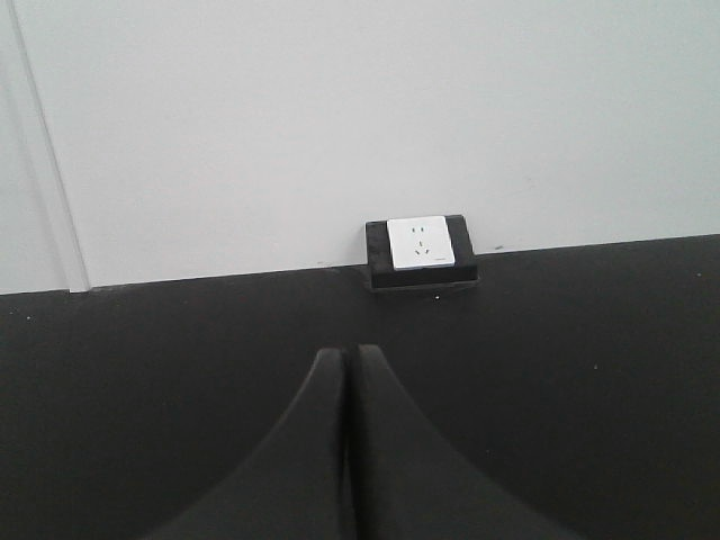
Give me the range from the camera to the surface at x=622, y=507. [metres] Digits only. 0.400
Farther one, the surface at x=203, y=145 or the surface at x=473, y=425? surface at x=203, y=145
For this image, determine the depth of the surface at x=487, y=309. [metres] Digits only. 0.686
What depth would a depth sensor at the camera report for the surface at x=116, y=349, in metres? Digits only. 0.658
What's the straight distance from the surface at x=473, y=425 over to the surface at x=520, y=81, in metres? Digits only. 0.477
Estimate the camera's range to the surface at x=668, y=199. [metres] Digits only. 0.833
In this picture, how far from the camera is the surface at x=520, y=81, in metres? Digits only. 0.752
